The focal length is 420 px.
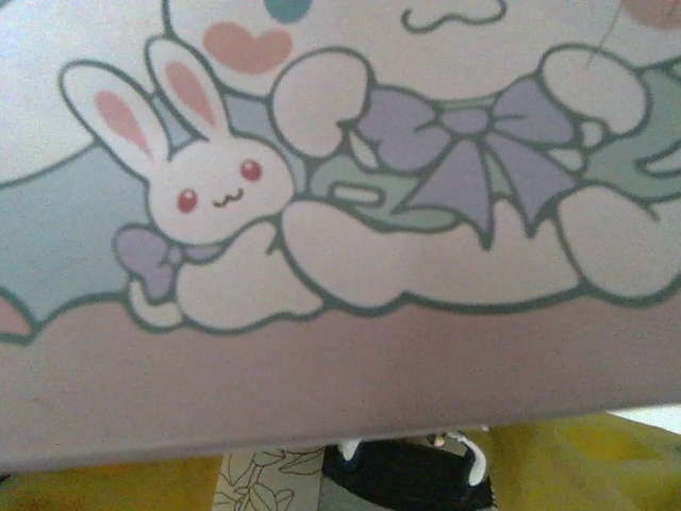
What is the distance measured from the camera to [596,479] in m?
0.057

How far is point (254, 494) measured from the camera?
102 mm

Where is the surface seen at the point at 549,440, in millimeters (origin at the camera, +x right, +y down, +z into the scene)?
(33, 29, 66)

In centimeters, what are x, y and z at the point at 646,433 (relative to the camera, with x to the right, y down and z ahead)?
(5.0, 2.9, 6.7)

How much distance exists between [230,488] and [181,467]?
0.132 feet

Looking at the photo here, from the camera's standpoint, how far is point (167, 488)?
6.5 cm

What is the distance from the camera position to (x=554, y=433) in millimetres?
68

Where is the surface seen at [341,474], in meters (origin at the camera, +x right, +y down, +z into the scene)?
(-0.001, 0.055, 0.103)

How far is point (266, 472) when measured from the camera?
0.103m

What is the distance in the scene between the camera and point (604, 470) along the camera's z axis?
0.059m

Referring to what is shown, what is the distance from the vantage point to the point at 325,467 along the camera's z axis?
4.07 inches

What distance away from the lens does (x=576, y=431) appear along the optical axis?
0.071 meters

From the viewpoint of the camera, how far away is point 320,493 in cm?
10.2
